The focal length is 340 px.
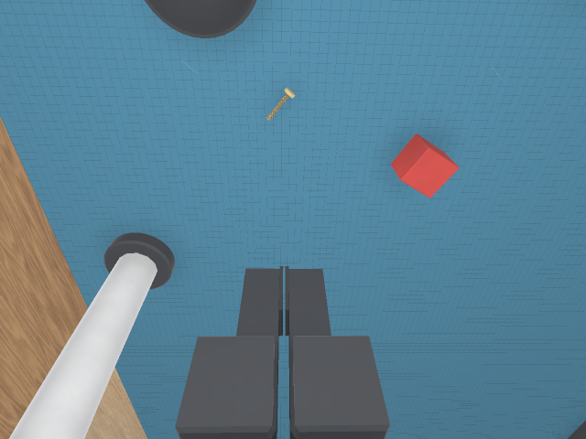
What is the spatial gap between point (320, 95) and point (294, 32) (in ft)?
0.215

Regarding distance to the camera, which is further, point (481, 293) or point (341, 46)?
point (481, 293)

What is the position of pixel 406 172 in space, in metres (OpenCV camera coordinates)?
(0.122, -0.051, 0.366)

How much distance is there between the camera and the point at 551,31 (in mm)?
330

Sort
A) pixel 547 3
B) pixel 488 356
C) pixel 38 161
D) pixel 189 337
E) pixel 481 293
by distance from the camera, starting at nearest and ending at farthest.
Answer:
1. pixel 547 3
2. pixel 38 161
3. pixel 481 293
4. pixel 189 337
5. pixel 488 356

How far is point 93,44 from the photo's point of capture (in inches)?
13.00

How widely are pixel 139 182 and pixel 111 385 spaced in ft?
7.222

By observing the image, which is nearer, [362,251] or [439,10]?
[439,10]

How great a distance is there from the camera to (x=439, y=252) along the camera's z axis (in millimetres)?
484

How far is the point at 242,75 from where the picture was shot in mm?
348

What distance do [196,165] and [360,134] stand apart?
0.194m

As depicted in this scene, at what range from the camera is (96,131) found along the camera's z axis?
0.378 meters

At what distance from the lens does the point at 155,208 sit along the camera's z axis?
1.427ft

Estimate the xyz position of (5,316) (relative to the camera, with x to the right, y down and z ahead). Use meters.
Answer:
(-0.534, 0.181, 0.631)

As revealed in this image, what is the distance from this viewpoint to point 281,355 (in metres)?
0.611

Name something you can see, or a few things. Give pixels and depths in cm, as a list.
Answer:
- block (423, 165): 35.9 cm
- bolt (281, 102): 35.6 cm

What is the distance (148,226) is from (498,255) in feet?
1.607

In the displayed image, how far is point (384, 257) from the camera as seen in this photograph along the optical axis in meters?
0.487
